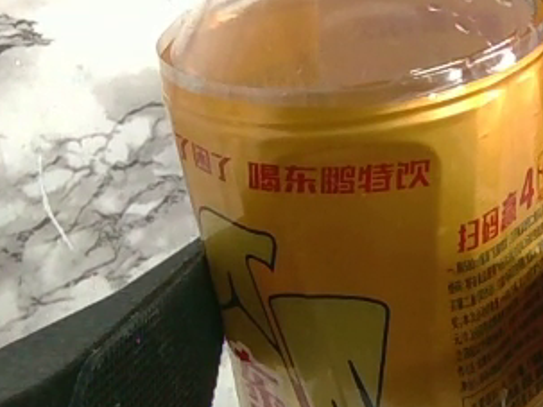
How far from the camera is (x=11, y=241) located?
1.058ft

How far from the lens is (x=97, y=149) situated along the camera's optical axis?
359 mm

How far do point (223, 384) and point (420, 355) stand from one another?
288 millimetres

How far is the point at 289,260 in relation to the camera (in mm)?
115

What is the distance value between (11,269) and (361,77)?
247mm

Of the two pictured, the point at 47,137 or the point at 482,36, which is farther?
the point at 47,137

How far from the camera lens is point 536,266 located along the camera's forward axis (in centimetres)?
12.3

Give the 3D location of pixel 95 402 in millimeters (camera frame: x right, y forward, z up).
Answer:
(-18, 89, -21)

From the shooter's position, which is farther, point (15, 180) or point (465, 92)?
point (15, 180)

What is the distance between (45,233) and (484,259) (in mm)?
250

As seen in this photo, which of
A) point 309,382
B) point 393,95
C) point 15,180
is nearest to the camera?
point 393,95

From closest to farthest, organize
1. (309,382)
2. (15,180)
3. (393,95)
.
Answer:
(393,95) < (309,382) < (15,180)

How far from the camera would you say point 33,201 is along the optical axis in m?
0.33

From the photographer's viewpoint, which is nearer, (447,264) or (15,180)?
(447,264)

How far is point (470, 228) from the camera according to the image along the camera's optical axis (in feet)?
0.36

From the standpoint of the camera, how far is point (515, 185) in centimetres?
11.2

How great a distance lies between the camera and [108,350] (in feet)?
0.31

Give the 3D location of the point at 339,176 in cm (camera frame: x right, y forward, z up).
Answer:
(0.9, 10.5, 0.4)

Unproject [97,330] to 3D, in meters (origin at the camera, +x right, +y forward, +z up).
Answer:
(-0.020, 0.101, -0.015)

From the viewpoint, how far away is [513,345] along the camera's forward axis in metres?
0.12

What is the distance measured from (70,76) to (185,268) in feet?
0.81

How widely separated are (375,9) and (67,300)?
0.845 feet

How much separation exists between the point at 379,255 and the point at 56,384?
1.80 inches
